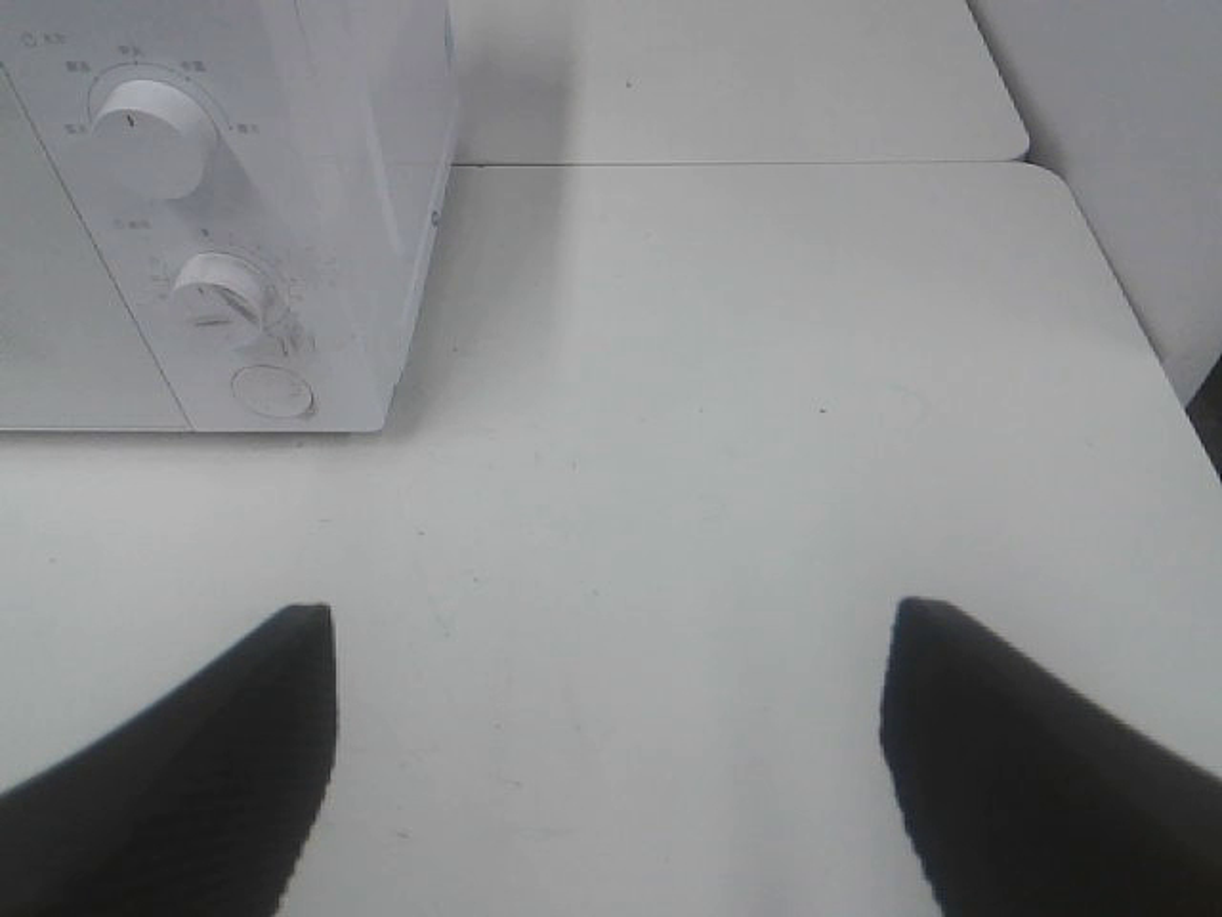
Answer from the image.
will need to grip the round door button at <273, 392>, how wide is it
[A] 3.5 centimetres
[B] 6.6 centimetres
Answer: [A]
If you stretched a string from the white knob at <159, 138> straight to the microwave at <226, 167>, how long would it be?
[A] 3.0 centimetres
[B] 4.3 centimetres
Answer: [A]
Tell me how far into the scene the round door button at <273, 392> sits, measured from the camera.
[A] 44.3 centimetres
[B] 29.8 centimetres
Answer: [A]
